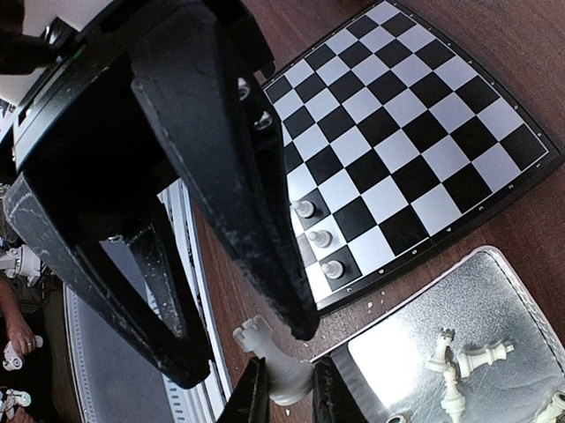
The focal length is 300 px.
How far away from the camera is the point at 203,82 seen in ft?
0.17

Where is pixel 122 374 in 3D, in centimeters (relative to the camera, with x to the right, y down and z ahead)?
(-28.8, 29.0, 41.4)

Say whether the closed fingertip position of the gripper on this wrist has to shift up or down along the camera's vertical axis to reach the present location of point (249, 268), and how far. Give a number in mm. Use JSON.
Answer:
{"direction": "up", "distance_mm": 42}

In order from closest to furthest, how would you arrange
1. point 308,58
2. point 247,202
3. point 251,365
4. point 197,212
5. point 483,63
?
point 247,202 < point 251,365 < point 483,63 < point 308,58 < point 197,212

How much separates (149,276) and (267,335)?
0.05 m

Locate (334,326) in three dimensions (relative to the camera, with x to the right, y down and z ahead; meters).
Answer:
(0.043, 0.108, 0.259)

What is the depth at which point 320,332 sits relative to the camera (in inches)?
10.41

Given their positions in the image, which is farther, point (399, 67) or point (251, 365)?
point (399, 67)

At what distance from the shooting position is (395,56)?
267 millimetres

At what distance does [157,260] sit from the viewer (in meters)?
0.10

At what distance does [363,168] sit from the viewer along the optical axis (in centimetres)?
26.2

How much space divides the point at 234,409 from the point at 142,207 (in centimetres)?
7.6

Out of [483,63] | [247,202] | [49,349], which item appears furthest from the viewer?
[49,349]

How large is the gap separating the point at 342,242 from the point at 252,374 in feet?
0.62

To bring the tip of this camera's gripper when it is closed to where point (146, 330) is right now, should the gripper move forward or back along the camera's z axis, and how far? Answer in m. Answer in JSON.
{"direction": "back", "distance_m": 0.024}

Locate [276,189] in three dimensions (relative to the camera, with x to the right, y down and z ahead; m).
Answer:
(-0.003, -0.006, 0.090)

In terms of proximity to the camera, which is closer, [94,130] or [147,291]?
[94,130]

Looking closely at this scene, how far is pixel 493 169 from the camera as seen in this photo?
0.20m

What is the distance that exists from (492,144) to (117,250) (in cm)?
56.7

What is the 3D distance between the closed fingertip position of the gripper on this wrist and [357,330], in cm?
16.4

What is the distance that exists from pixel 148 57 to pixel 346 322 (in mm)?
256

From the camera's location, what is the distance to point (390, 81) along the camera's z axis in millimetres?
265

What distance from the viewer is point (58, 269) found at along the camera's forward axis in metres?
0.06

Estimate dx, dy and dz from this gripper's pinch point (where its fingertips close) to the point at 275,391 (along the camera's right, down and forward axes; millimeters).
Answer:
(-5, 1, -13)

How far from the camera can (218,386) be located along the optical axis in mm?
310

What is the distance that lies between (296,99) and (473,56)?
0.20 meters

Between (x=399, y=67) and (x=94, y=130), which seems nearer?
(x=94, y=130)
